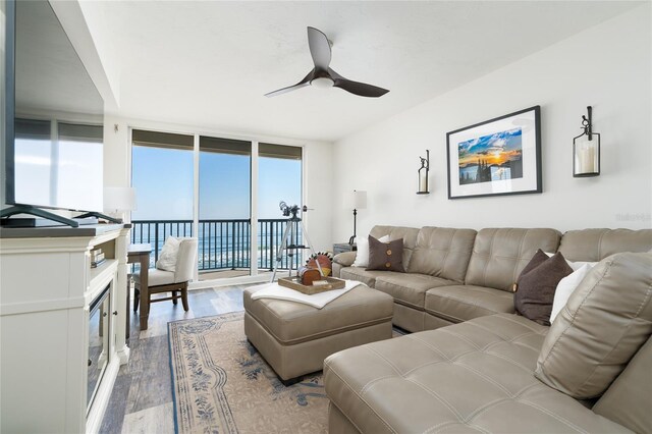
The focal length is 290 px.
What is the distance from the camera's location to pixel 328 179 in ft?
18.1

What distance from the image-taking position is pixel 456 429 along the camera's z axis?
0.82 m

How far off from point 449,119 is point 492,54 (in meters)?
0.82

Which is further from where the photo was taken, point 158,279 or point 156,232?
point 156,232

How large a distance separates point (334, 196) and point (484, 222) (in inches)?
116

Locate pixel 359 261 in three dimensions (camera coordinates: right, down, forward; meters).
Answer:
(0.39, 0.53, 3.48)

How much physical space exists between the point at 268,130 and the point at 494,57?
10.6 feet

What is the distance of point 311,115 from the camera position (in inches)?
160

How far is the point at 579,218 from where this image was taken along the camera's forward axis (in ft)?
7.51

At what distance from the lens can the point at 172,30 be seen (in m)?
2.17

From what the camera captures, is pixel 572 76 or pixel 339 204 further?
pixel 339 204

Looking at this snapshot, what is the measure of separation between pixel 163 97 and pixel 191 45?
1285mm

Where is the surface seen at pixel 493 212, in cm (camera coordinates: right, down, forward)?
(167, -5, 291)

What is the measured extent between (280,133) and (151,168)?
80.9 inches

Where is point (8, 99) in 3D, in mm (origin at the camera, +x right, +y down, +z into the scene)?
(-1181, -438, 1088)

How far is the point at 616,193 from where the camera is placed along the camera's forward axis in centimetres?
208

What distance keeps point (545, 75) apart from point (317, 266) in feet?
8.25

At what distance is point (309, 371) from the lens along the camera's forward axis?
1.90 metres

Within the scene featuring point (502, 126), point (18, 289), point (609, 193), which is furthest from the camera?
point (502, 126)

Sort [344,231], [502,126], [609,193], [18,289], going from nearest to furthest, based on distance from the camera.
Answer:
1. [18,289]
2. [609,193]
3. [502,126]
4. [344,231]

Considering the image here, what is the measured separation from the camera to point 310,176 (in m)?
5.36

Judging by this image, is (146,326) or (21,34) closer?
(21,34)

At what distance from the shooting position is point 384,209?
14.0 ft
